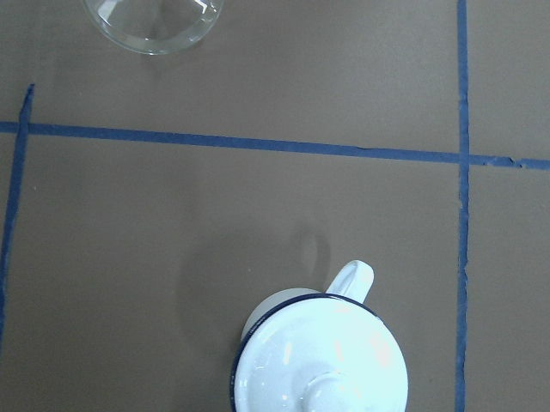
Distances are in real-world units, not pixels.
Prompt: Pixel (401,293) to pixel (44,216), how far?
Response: I'd say 32.1 cm.

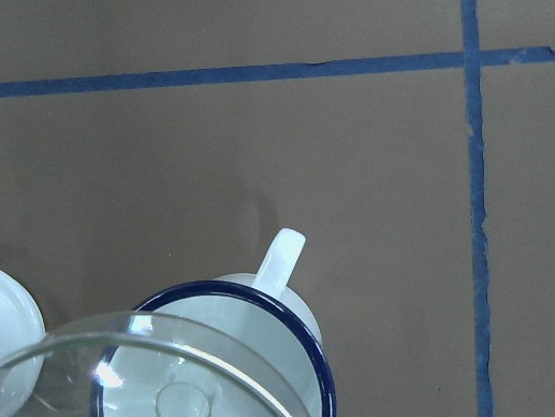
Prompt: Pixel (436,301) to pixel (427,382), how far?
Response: I'd say 5.1 cm.

